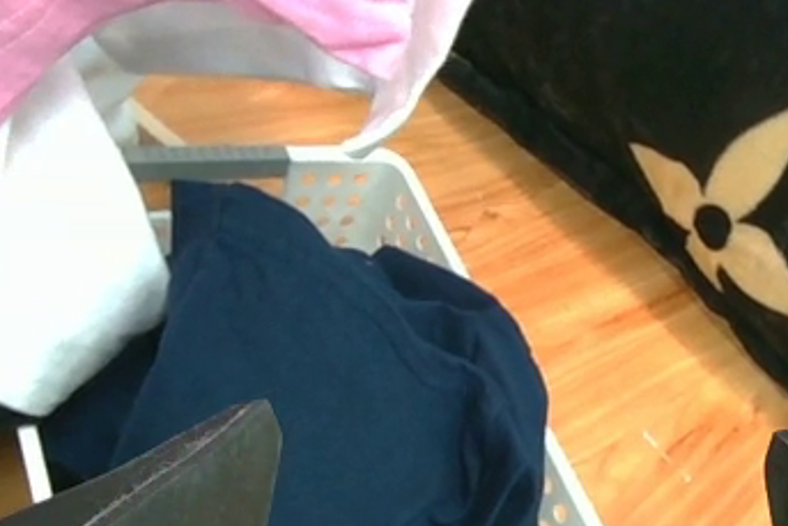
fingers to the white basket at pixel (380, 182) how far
About 36.0cm.
